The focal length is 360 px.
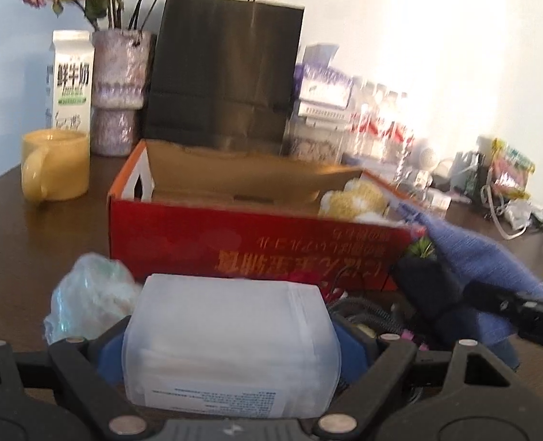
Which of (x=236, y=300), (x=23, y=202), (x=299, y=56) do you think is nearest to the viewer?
(x=236, y=300)

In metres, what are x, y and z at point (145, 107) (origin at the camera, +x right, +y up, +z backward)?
(-0.230, 0.212, -0.615)

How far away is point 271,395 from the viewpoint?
4.56 inches

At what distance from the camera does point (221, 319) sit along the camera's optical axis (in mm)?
128

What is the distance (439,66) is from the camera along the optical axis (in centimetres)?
76.0

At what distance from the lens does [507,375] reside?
7.3cm

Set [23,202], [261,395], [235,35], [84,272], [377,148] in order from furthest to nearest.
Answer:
[377,148], [235,35], [23,202], [84,272], [261,395]

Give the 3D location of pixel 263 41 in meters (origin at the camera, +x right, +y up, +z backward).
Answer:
(-0.007, 0.322, -0.590)

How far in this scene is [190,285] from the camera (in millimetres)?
144

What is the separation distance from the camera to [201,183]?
19.14 inches

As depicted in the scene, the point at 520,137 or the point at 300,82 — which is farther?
the point at 520,137

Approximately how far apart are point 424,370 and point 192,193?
43.2 cm

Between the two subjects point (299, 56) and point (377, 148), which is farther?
point (377, 148)

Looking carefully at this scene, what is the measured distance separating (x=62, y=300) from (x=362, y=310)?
0.648 feet

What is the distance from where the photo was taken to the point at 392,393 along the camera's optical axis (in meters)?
0.074

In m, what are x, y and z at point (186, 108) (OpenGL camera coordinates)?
(-0.151, 0.205, -0.615)

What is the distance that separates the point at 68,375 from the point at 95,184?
0.459 metres

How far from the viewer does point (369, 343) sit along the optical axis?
11.2 centimetres

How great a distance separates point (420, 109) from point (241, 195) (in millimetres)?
555

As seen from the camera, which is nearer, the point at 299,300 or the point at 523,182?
the point at 299,300

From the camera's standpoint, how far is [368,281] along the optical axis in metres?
0.330

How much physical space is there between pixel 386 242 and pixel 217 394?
23.8 centimetres

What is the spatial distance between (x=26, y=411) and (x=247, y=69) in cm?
63.6
